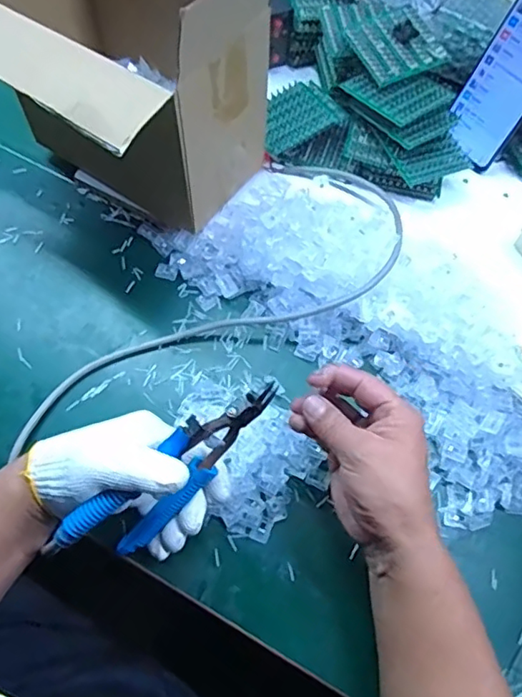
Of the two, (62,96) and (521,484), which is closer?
(62,96)

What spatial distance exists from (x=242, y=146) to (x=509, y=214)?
29.5 centimetres

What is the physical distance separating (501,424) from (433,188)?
0.267m

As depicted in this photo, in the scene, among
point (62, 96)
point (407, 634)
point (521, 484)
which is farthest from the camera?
point (521, 484)

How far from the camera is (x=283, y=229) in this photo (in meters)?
0.558

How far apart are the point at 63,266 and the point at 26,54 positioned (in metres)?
0.195

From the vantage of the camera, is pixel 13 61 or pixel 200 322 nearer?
pixel 13 61

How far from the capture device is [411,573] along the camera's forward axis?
385 mm

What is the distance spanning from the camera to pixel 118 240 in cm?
60.1

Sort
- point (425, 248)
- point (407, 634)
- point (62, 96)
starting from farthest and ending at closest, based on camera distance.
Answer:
point (425, 248), point (62, 96), point (407, 634)

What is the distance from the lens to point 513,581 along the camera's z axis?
1.558ft

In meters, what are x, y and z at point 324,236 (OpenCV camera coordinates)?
(0.060, -0.106, 0.554)

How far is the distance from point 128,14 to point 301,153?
22.4cm

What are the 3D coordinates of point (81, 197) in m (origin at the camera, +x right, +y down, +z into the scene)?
(-0.193, -0.161, 0.618)

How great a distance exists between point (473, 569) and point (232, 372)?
0.271 meters

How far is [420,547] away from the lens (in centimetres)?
38.4

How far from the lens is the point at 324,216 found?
1.885 feet

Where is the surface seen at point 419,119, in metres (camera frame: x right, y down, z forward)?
(0.158, -0.228, 0.588)

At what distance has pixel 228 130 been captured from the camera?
535mm

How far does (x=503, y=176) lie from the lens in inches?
26.01

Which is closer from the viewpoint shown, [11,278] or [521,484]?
[521,484]

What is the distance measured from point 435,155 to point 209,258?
10.14 inches

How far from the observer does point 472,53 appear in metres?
0.624
